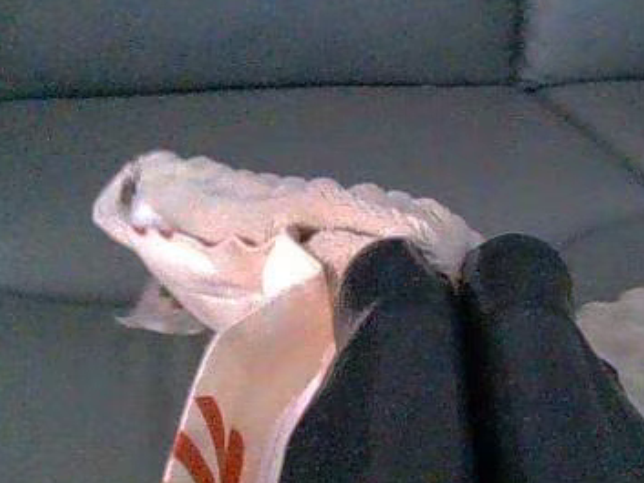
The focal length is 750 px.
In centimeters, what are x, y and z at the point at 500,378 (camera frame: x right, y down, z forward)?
(1.6, 1.3, 6.7)

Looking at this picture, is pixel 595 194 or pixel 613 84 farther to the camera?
pixel 613 84

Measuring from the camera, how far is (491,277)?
0.282 ft

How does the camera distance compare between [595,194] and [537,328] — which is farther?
[595,194]

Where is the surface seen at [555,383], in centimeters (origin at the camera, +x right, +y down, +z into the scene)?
(2.1, 1.3, 6.5)

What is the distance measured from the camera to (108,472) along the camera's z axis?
0.351 metres

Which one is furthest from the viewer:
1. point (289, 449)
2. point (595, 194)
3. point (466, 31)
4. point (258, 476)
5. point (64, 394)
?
point (466, 31)

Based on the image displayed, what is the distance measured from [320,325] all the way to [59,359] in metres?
0.335

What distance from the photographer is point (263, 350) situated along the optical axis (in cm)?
11.3

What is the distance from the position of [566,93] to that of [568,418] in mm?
778

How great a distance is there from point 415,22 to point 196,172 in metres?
0.661

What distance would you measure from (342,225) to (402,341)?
5.5cm

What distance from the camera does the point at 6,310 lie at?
0.450 meters

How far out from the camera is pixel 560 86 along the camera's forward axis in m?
0.796

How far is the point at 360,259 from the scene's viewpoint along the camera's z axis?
0.093 m

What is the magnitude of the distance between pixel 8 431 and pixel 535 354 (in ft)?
1.160

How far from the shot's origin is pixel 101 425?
14.68 inches

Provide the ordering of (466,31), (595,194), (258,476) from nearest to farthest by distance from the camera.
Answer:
(258,476), (595,194), (466,31)

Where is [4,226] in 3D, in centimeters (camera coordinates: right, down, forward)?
(-21.4, -1.0, 52.8)

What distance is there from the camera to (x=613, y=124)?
2.314ft

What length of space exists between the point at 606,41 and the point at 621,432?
0.822 m

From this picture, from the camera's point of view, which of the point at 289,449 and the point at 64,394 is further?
the point at 64,394

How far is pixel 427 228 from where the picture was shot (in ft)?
0.348
